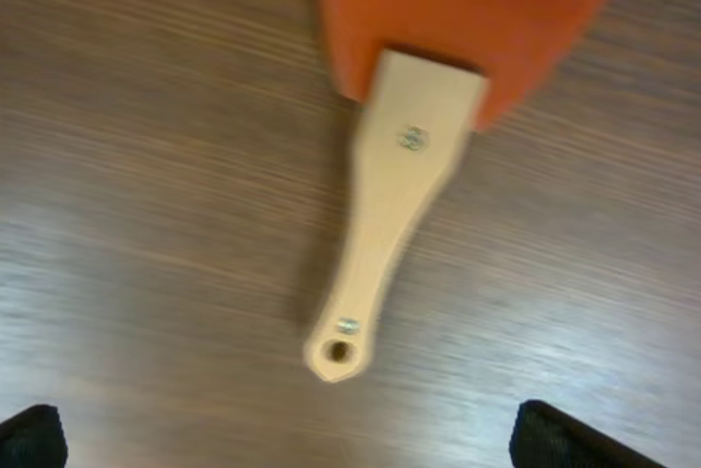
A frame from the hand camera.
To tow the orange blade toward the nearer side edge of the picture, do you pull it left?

No.

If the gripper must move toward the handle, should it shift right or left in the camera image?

Right.

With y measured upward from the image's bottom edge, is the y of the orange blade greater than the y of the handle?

Yes.

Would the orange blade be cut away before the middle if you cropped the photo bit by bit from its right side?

Yes.

